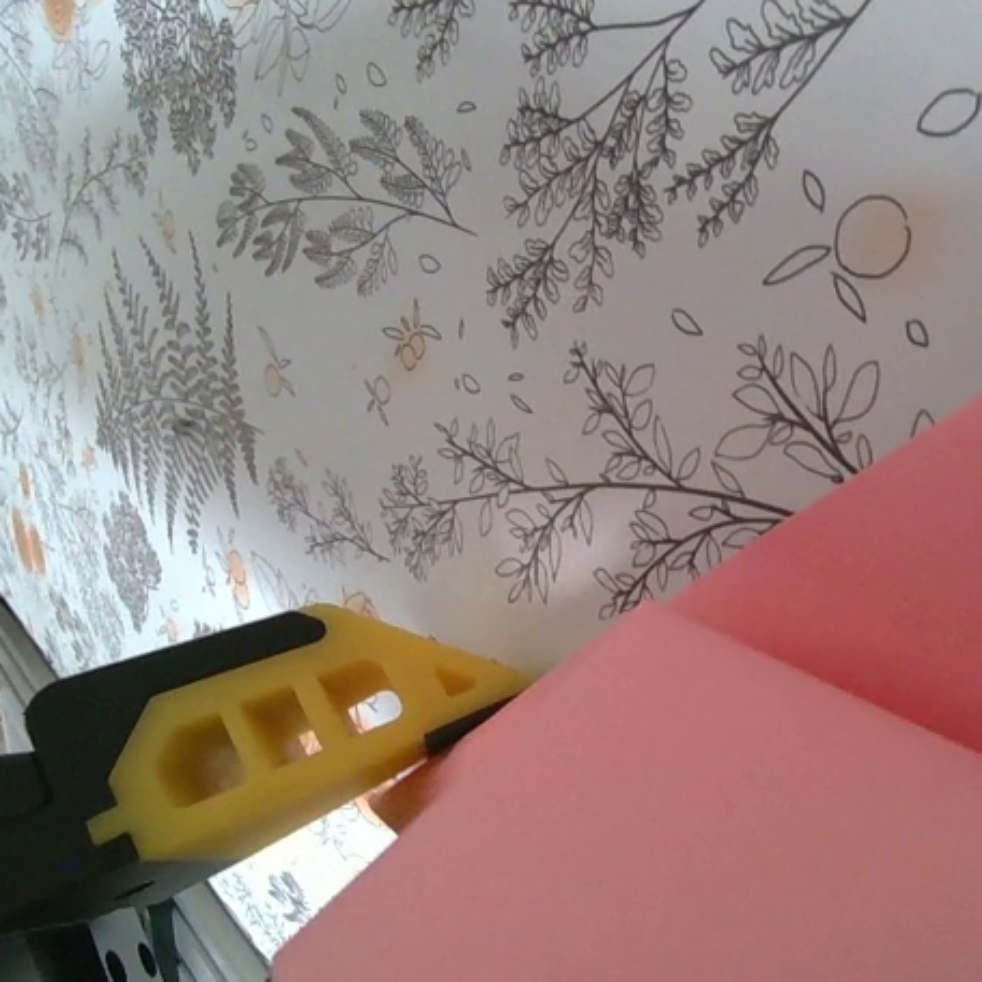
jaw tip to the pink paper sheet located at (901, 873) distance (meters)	0.047
